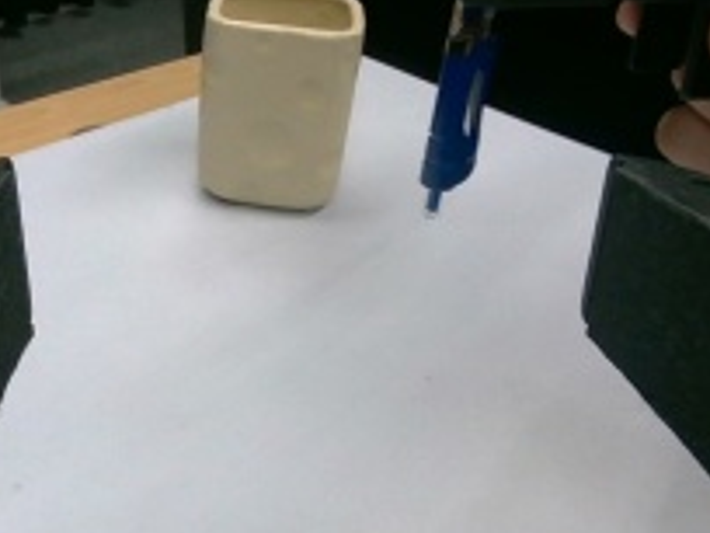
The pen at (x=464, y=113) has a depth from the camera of 23.3 cm.
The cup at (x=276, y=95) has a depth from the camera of 38.3 cm.
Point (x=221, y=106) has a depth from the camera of 38.8 cm.
